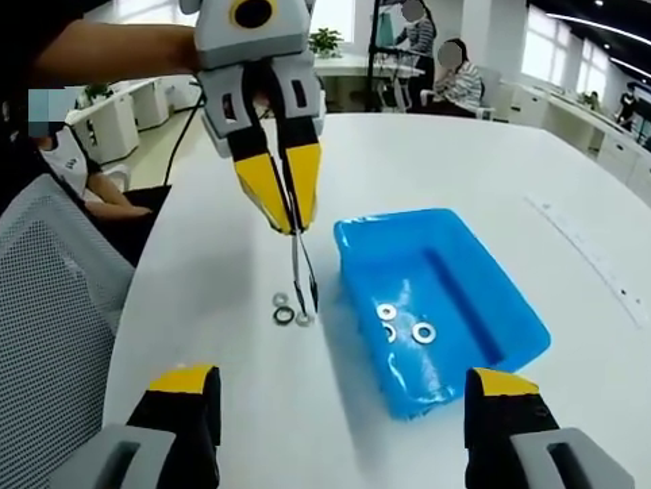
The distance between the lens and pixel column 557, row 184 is 443 mm.
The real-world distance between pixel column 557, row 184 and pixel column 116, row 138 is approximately 3669 mm.
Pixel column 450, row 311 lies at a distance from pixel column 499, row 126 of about 795 mm.
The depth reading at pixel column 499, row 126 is 730 mm.
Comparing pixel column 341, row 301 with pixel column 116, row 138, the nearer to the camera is pixel column 341, row 301.
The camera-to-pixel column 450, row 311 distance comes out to 232 mm.
